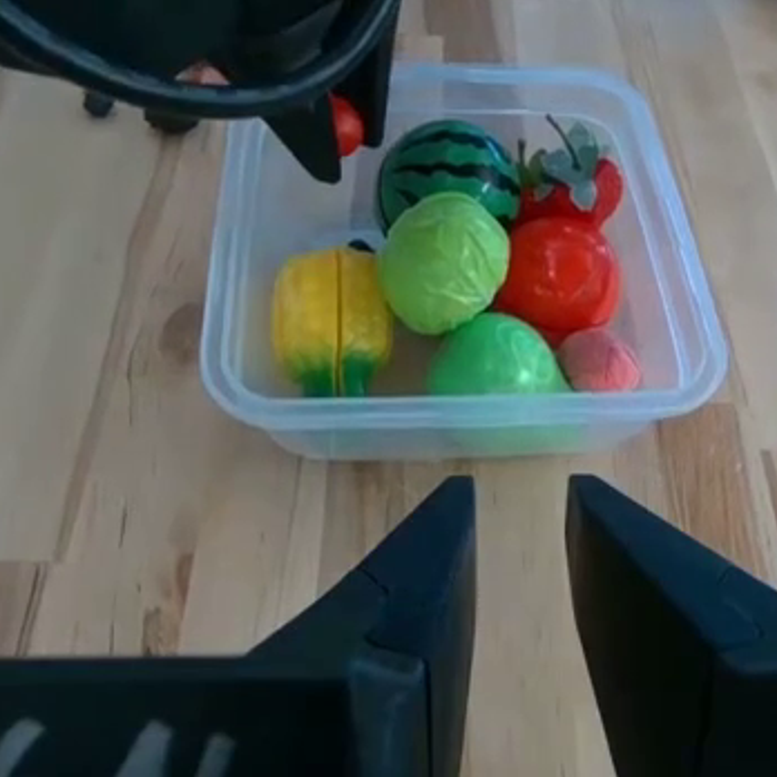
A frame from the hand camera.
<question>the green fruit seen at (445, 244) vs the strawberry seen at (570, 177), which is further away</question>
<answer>The strawberry</answer>
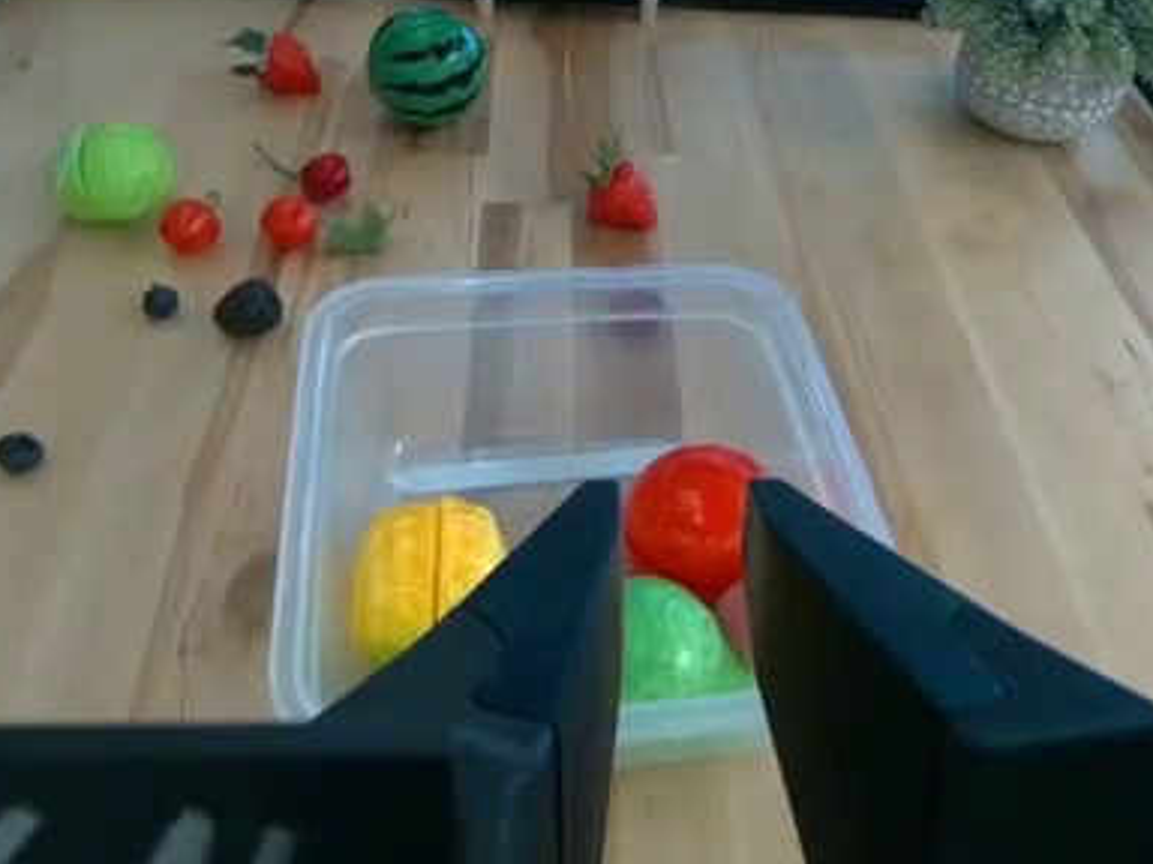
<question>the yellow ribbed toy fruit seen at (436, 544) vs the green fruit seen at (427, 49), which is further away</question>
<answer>The green fruit</answer>
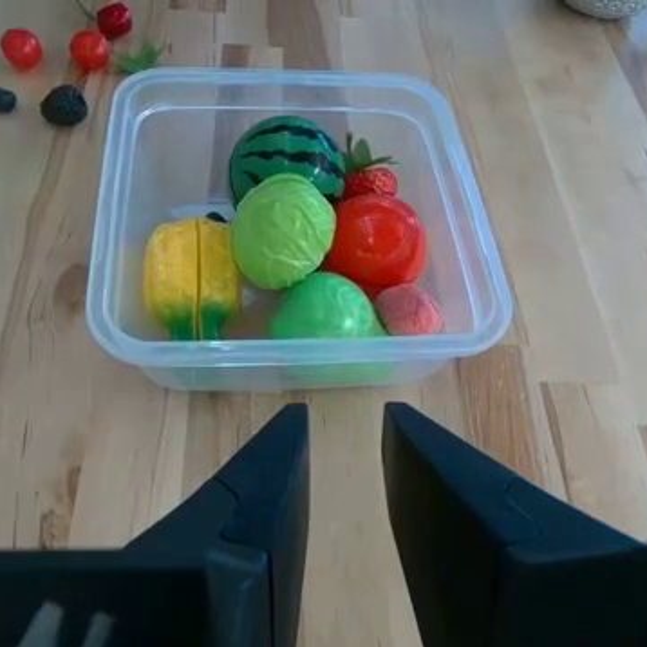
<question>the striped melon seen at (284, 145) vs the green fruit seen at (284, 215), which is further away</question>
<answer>The striped melon</answer>
